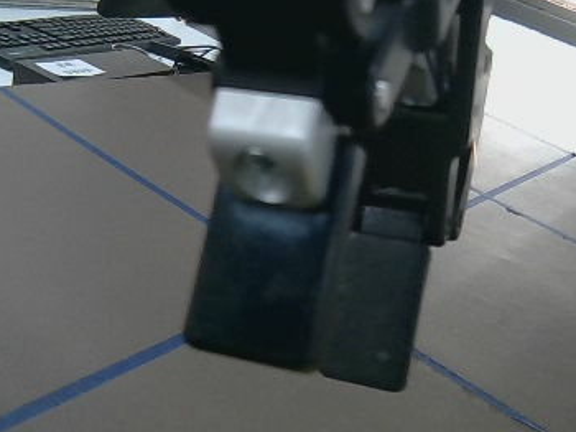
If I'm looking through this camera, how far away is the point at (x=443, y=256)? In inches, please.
29.3 in, roughly.

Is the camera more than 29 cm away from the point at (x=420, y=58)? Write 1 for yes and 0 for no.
0

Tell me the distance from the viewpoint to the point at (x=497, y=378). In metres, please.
Somewhere near 0.575 m.

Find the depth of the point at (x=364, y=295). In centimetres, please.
Approximately 19.5 cm.

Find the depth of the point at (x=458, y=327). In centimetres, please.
Its depth is about 62.9 cm.

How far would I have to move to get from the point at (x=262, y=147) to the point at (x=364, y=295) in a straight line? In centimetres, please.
Estimated: 9.1 cm.

